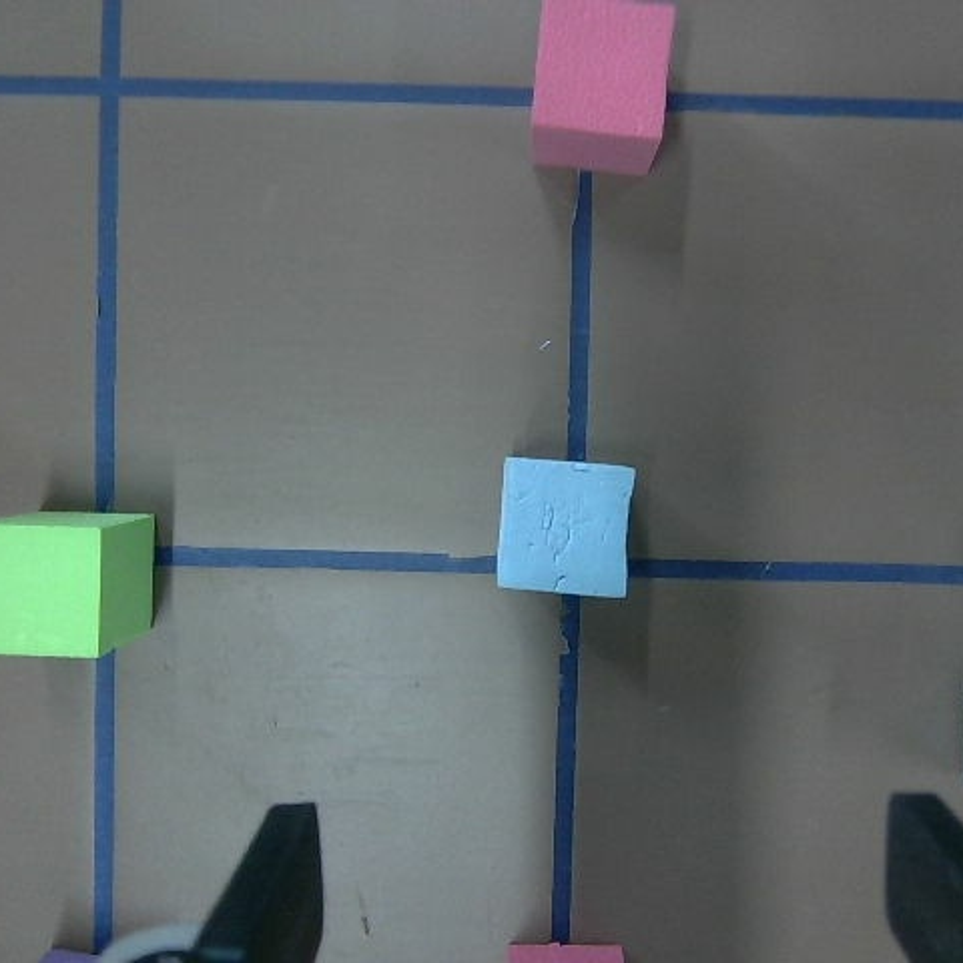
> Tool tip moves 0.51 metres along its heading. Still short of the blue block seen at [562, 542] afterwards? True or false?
False
